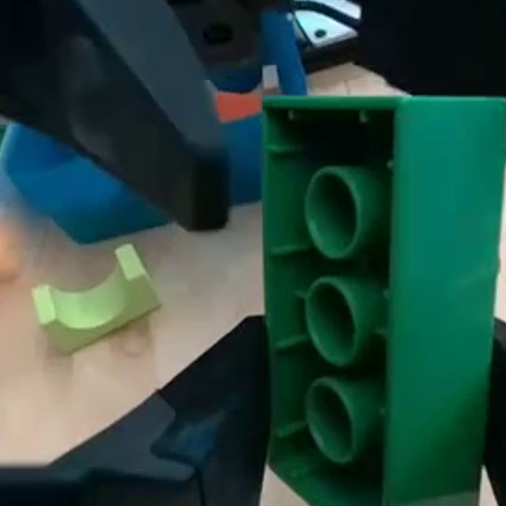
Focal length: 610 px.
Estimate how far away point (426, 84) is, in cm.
11.4
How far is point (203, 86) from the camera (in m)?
0.062
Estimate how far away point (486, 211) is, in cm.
7.7
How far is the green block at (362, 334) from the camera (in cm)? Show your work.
Physical span ≈ 3.3 cm
Endpoints: (268, 334), (493, 334)
Span in pixels = 493 − 268 = 225 px
Distance = focal length × physical span / span in pixels = 610 × 3.3 / 225 = 8.9 cm
